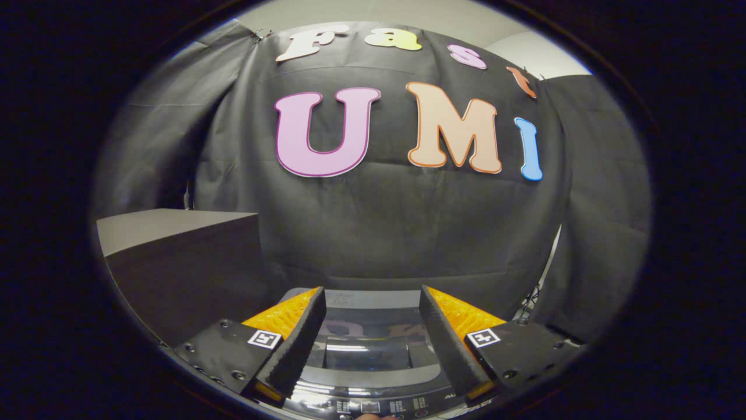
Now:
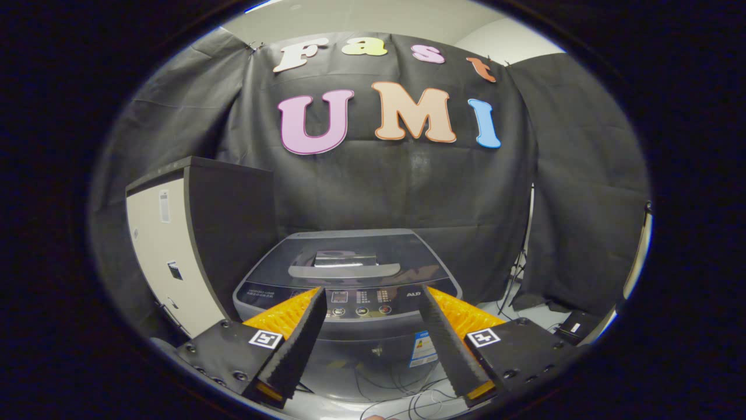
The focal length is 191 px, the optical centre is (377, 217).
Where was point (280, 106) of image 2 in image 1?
[278, 105]
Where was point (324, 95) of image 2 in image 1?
[338, 94]
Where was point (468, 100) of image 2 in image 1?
[515, 119]
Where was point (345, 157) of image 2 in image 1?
[363, 185]
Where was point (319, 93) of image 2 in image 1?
[332, 90]
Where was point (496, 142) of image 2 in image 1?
[539, 174]
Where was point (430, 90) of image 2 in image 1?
[477, 102]
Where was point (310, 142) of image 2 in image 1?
[315, 160]
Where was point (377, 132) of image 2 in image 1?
[411, 154]
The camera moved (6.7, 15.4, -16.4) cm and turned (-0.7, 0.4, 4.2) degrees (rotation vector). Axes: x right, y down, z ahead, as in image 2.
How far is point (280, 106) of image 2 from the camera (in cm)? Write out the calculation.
In image 1: (278, 105)
Lens distortion: too large to triangulate
Estimated depth: about 59.5 cm
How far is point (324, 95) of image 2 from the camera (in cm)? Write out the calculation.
In image 1: (338, 94)
Lens distortion: too large to triangulate
Estimated depth: about 59.3 cm
